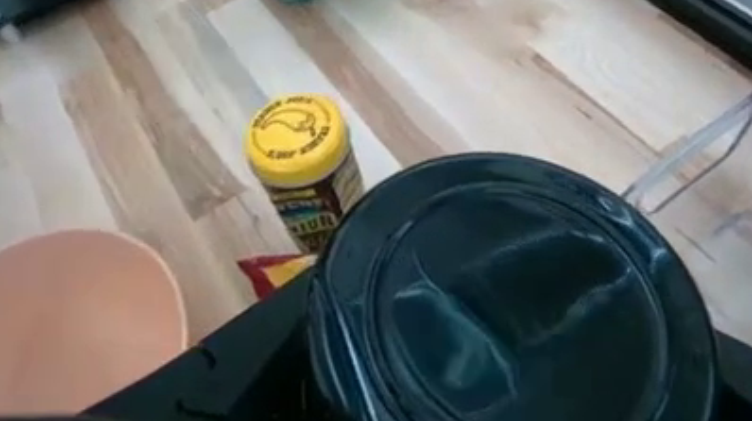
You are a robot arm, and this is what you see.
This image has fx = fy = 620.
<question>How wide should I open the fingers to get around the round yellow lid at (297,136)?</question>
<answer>approximately 2 in</answer>
